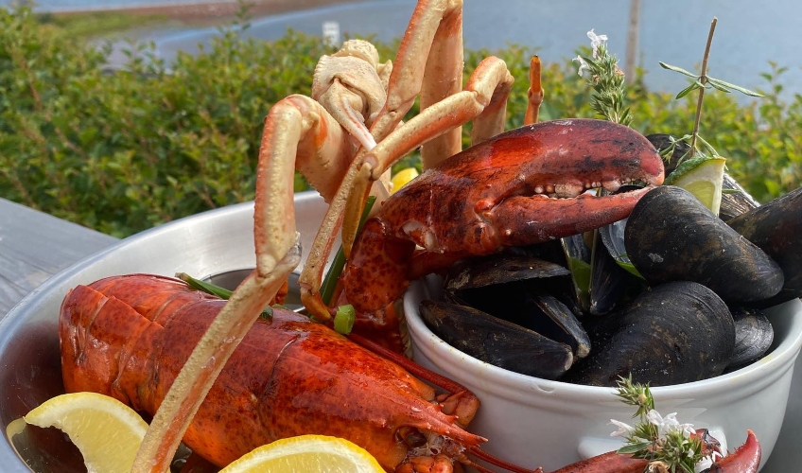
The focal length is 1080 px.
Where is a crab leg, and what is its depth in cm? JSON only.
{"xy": [393, 149], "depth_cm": 39.4}
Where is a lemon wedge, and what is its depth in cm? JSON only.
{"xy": [701, 180], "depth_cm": 42.3}
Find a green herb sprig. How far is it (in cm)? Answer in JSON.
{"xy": [704, 85], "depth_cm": 43.0}
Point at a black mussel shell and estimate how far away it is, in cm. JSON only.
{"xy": [660, 340], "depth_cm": 38.6}
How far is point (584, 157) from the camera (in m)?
0.400
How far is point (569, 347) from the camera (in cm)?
38.5
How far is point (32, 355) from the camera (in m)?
0.487
